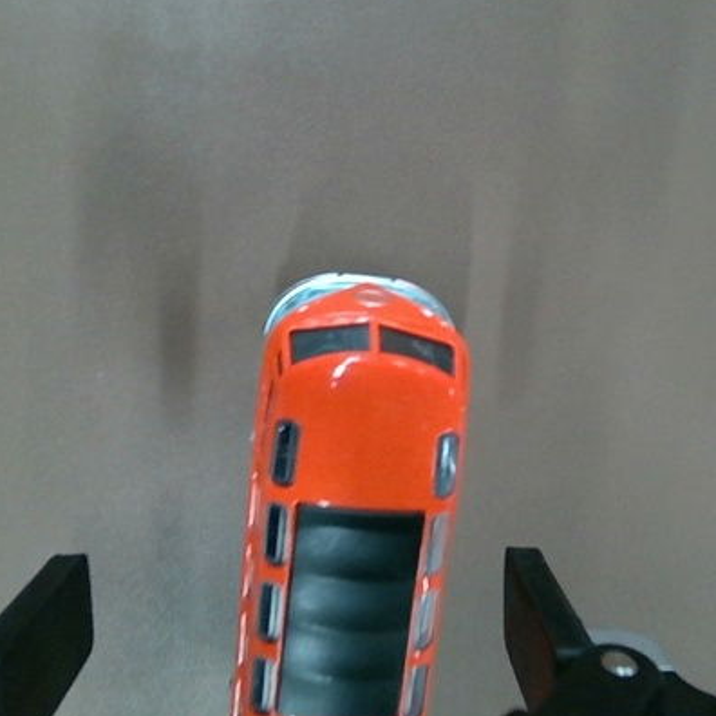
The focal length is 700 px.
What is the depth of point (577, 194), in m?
0.183
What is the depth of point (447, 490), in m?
0.146
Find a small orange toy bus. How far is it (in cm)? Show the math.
Pixel: (358, 438)
Endpoints: (250, 496), (455, 514)
Apparent size = √((455 - 250)² + (514 - 496)²) = 206 px
Physical size ≈ 4.4 cm
Distance = focal length · physical size / apparent size = 700 · 4.4 / 206 = 15.0 cm
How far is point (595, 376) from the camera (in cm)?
19.1
